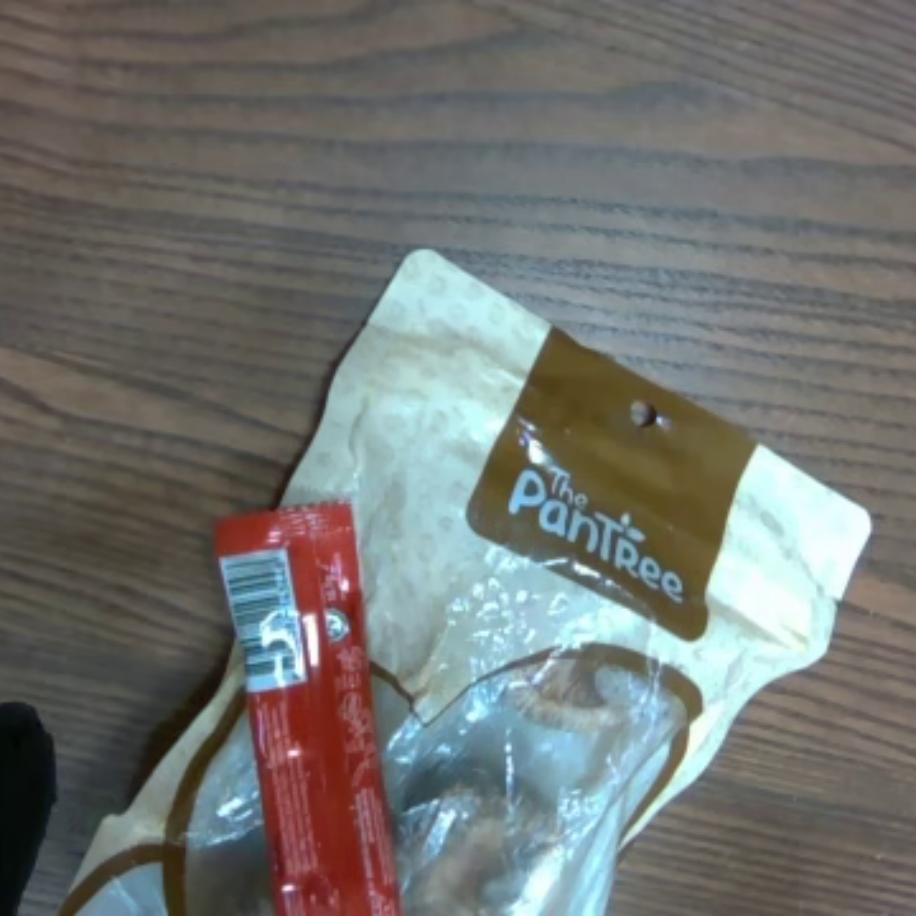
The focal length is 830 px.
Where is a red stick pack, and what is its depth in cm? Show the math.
Location: (288, 555)
Opposite edges: (251, 723), (370, 708)
Size in pixels = √((370 − 251)² + (723 − 708)²) = 120 px
True size ≈ 2.8 cm
Distance = focal length × true size / size in pixels = 830 × 2.8 / 120 = 19.4 cm
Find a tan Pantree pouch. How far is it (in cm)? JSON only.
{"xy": [611, 555], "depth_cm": 20.7}
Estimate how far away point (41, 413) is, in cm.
21.1
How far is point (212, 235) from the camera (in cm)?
21.6
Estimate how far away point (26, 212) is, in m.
0.209
